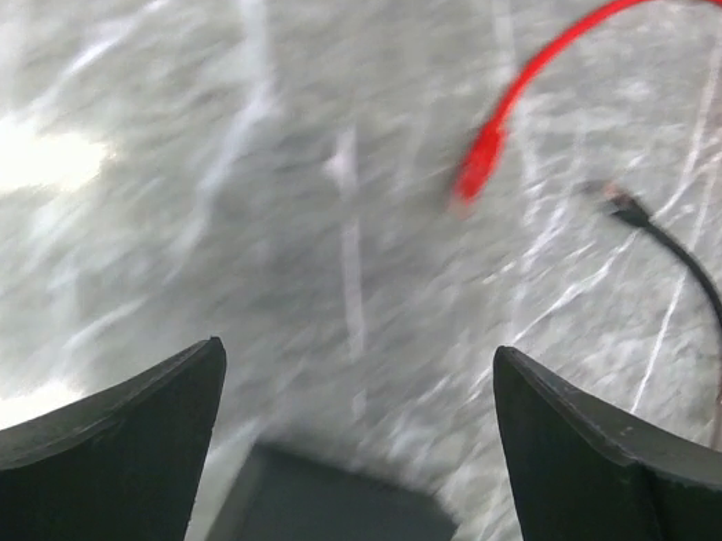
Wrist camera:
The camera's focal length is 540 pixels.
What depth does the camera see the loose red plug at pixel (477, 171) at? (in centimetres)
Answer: 23.5cm
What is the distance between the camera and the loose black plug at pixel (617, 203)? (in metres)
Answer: 0.277m
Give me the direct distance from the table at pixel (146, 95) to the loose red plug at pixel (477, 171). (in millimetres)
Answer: 134mm
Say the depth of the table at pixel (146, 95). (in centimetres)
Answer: 19.6cm
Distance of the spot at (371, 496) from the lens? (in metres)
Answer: 0.225m
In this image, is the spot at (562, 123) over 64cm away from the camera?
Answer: No
